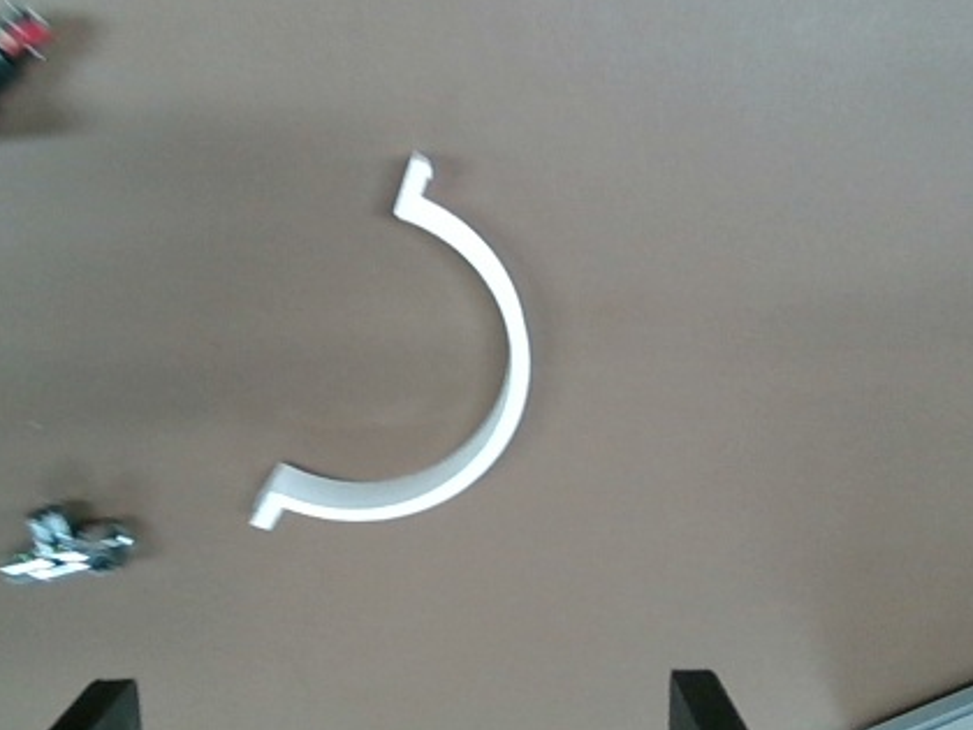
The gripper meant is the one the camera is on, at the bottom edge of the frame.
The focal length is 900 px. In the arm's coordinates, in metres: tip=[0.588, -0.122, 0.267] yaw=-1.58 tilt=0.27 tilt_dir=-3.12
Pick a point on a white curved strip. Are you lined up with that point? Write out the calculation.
White curved strip: at (290, 490)
Going straight down, the gripper lands at: (435, 286)
Offset right in the image: about -0.073 m
Offset up in the image: about -0.097 m
Image right, in the arm's axes = (cos(yaw), sin(yaw)) = (cos(-1.58), sin(-1.58)) = (-0.009, -1.000)
Image up, in the arm's axes = (-sin(yaw), cos(yaw)) = (1.000, -0.009)
Move = offset right * image right + offset up * image up = -0.073 * (-0.009, -1.000) + (-0.097) * (1.000, -0.009) = (-0.096, 0.074) m
Target = tip + move = (0.588, -0.122) + (-0.096, 0.074) = (0.492, -0.048) m
Length of the move = sqrt((-0.096)^2 + 0.074^2) = 0.121 m
Lined up (within 0.02 m)? 0.121 >= 0.02, so no
